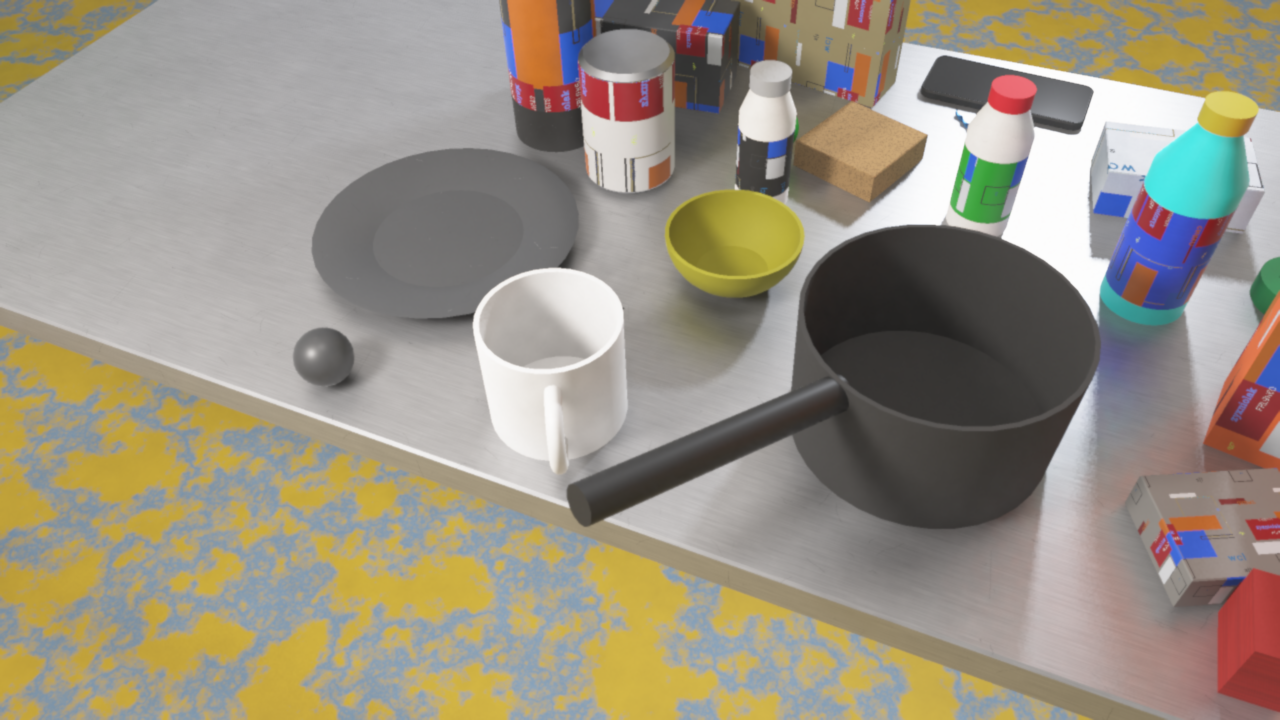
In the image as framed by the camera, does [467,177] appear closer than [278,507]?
Yes

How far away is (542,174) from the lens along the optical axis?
81.7cm

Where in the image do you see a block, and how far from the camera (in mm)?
(1251, 642), 493 mm

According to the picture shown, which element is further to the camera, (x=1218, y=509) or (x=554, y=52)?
(x=554, y=52)

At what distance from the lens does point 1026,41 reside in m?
2.336

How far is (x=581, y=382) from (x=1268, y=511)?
0.395 metres

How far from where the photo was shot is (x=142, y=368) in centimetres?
72.0

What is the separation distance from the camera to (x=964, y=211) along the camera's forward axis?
0.760 metres

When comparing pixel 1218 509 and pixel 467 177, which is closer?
pixel 1218 509

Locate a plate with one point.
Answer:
[442,231]

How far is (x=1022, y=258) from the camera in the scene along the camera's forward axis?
61.9cm

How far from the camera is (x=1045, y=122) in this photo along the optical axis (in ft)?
2.850

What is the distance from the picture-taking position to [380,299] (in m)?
0.720

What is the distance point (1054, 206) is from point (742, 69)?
0.317 m

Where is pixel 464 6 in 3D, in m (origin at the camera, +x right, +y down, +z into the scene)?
(-0.183, -0.369, 1.042)

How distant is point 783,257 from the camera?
29.10 inches

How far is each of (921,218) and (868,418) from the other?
0.301m

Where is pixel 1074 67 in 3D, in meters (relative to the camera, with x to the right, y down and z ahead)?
(0.980, -0.660, 2.254)

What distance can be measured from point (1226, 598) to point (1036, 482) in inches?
4.47
